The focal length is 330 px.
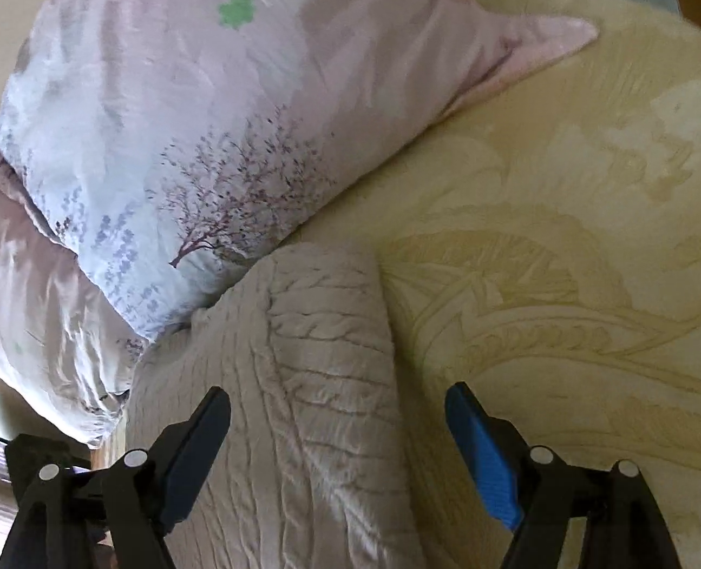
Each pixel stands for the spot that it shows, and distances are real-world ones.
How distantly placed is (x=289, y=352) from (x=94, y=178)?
19.9 cm

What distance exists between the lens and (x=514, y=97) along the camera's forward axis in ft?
0.497

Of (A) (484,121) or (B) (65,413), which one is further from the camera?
(B) (65,413)

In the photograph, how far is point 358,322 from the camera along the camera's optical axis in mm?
131

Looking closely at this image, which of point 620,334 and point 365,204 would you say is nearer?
point 620,334

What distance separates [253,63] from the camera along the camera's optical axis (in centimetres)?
13.8

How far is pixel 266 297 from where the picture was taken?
0.156 meters

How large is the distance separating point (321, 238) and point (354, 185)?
41mm

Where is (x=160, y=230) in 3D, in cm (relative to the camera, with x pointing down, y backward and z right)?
(-3.9, -20.2, -13.1)

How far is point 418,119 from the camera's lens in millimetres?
170

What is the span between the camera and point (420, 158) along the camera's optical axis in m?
0.183

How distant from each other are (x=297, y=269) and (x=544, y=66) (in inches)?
7.51

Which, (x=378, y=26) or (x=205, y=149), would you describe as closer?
(x=378, y=26)

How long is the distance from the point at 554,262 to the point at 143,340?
397 millimetres

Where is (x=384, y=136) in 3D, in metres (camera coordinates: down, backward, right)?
(-0.083, -0.173, 0.019)

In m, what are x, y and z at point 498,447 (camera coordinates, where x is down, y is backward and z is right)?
(0.043, -0.074, 0.040)

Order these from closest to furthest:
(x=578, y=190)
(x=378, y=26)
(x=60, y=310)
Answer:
(x=578, y=190) → (x=378, y=26) → (x=60, y=310)

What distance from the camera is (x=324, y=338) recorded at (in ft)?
0.423

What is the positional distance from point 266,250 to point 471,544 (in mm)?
211

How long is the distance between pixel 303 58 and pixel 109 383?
0.437m

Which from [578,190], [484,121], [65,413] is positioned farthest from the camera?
[65,413]

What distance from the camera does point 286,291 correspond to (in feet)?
0.494

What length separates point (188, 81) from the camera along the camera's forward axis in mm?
142
